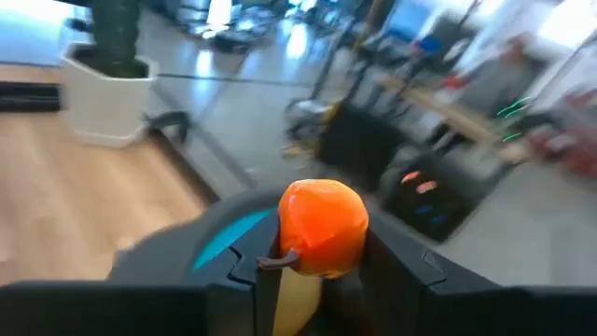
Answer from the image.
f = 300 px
**Would a 0.05 meters slot accommodate the small orange fruit at x=322, y=227 widthwise?
1: No
2: Yes**
2

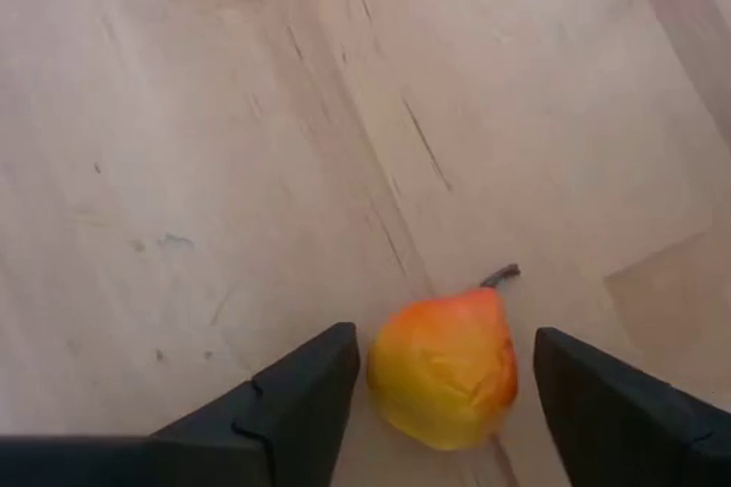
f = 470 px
**Would a 0.018 meters slot accommodate the tiny orange pear-shaped fruit at x=442, y=370 widthwise?
1: Yes
2: No**
2

